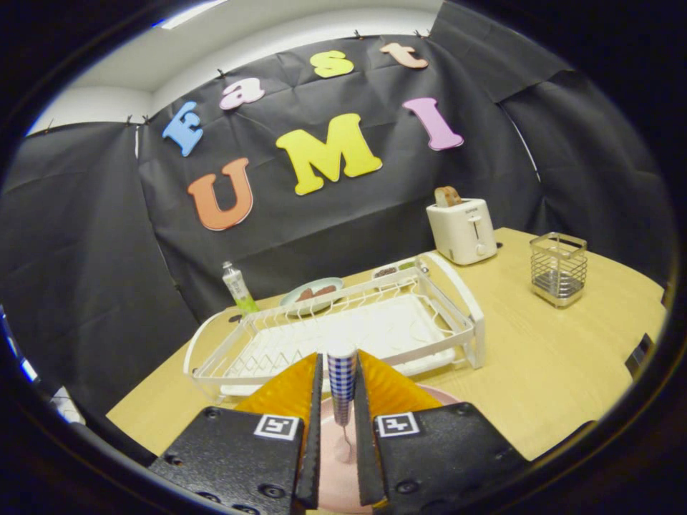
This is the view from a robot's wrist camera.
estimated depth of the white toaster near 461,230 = 507 millimeters
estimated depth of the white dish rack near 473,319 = 216 millimeters
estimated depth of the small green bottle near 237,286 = 603 millimeters
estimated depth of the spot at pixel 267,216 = 847 millimeters
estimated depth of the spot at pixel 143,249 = 736 millimeters
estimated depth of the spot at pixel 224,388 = 264 millimeters
